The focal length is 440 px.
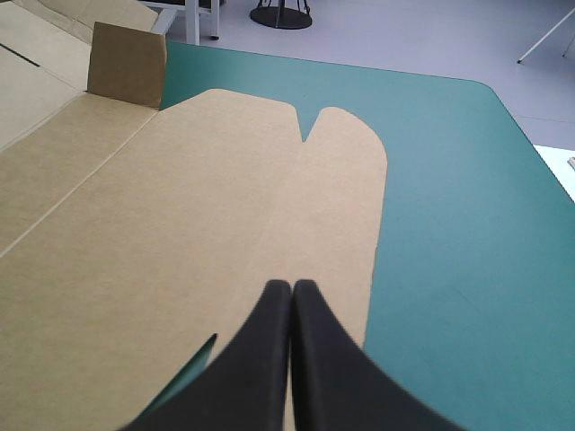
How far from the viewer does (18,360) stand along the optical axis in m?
0.274

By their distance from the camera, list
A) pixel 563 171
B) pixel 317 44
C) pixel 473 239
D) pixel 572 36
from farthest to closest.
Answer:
pixel 572 36, pixel 317 44, pixel 563 171, pixel 473 239

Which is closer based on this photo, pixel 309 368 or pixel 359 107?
pixel 309 368

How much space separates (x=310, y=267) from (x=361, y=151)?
0.665ft

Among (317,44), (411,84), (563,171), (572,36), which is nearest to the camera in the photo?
(563,171)

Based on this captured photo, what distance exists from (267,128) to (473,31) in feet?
10.468

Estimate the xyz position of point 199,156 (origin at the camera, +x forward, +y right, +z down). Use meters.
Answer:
(0.467, -0.092, -0.040)

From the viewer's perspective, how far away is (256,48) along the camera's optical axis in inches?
98.25

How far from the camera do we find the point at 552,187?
51.7cm

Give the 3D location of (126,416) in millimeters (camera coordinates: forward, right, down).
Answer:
(257, -92, 127)

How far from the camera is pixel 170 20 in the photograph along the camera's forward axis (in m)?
2.123

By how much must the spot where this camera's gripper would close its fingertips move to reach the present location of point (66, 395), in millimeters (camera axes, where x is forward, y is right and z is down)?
(139, -130, 85)

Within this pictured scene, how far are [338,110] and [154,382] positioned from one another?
0.419 meters

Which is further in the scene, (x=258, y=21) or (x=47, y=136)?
(x=258, y=21)

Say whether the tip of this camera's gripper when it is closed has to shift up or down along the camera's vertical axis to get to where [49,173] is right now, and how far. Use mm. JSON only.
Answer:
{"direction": "up", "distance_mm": 51}

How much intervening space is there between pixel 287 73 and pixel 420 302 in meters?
0.429

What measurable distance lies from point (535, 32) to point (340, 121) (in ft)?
11.551

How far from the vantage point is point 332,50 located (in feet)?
8.544

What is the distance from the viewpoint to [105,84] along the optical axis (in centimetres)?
52.0

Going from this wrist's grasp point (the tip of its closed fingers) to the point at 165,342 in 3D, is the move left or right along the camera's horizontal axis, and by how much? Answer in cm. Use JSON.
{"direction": "left", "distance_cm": 8.1}

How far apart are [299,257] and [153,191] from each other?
15.1cm

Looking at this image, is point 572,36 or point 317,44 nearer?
point 317,44

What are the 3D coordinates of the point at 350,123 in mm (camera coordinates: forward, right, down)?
(571, 83, -92)

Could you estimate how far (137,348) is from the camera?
290mm

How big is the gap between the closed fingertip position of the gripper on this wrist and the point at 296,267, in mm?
244

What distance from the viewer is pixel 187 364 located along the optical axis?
28.9 centimetres

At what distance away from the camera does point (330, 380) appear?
73 millimetres
